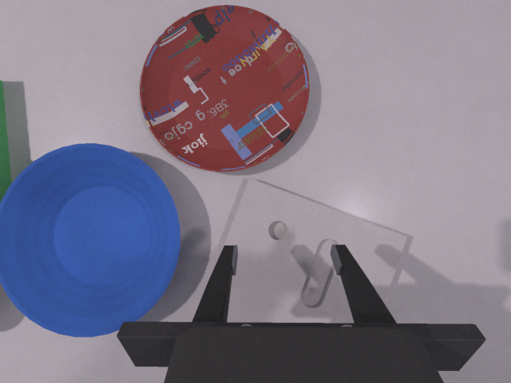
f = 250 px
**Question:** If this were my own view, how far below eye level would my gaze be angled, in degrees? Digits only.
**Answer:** 87

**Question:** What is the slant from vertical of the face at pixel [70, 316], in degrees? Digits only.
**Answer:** 56

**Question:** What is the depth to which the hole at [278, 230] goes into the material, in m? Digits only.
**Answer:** 0.005

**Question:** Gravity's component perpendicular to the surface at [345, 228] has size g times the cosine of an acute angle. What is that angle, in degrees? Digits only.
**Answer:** 0

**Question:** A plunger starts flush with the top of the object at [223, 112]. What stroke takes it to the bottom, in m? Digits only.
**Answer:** 0.010

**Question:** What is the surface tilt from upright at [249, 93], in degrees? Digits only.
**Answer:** 90

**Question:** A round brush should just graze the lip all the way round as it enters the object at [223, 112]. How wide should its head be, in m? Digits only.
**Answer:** 0.130

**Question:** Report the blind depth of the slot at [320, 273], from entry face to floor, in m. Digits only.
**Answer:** 0.004

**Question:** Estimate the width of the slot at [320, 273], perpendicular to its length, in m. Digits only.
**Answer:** 0.018

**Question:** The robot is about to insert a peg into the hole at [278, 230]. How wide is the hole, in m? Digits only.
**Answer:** 0.015

